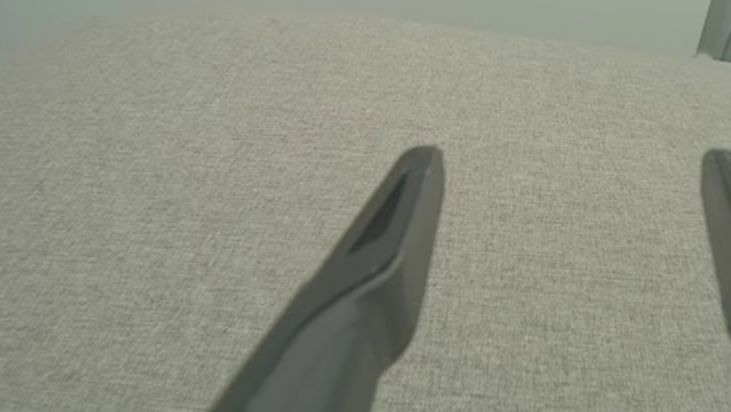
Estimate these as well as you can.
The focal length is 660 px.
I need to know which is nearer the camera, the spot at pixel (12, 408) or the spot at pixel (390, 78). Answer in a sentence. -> Of the spot at pixel (12, 408) and the spot at pixel (390, 78), nearest the camera position is the spot at pixel (12, 408).
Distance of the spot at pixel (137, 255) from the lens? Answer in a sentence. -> The camera sees the spot at pixel (137, 255) at a depth of 0.277 m.
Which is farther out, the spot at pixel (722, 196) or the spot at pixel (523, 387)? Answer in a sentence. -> Between the spot at pixel (722, 196) and the spot at pixel (523, 387), the object deeper in the scene is the spot at pixel (523, 387).
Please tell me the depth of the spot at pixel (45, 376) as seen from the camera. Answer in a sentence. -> The range from the camera to the spot at pixel (45, 376) is 0.239 m.
